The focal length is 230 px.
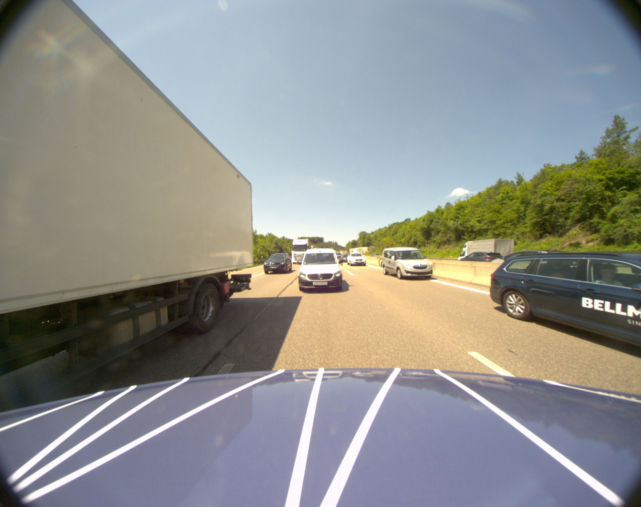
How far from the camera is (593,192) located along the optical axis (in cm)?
2757

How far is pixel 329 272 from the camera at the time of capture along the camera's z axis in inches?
345

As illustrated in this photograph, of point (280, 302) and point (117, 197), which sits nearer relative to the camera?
point (117, 197)

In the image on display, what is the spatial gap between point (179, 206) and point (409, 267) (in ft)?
36.1

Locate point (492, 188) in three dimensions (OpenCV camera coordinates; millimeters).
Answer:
(48449, -19091, 63914)

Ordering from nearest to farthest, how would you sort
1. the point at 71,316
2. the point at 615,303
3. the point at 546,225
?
the point at 71,316 → the point at 615,303 → the point at 546,225

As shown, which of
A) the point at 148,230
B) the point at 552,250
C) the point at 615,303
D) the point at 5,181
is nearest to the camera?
the point at 5,181

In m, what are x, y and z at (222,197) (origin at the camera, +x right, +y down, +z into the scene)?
(-2.34, -1.38, 5.32)

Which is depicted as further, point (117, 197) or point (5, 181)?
point (117, 197)

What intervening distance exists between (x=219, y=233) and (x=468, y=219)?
2598 inches

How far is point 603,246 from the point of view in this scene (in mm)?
27314

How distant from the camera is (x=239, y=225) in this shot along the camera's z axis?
20.9ft

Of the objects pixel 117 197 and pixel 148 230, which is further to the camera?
pixel 148 230

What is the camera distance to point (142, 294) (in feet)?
9.39

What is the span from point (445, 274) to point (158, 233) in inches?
514

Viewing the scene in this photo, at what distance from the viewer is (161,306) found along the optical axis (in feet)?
12.9

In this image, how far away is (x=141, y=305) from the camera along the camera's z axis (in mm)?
3884

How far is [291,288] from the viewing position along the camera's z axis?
1092 centimetres

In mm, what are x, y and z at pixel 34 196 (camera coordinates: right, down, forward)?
(-2304, -472, 1806)

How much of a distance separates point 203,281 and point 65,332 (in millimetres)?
2060

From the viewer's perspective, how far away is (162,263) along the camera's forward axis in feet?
10.6

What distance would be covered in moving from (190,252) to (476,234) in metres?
62.2

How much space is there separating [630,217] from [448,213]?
4509 cm
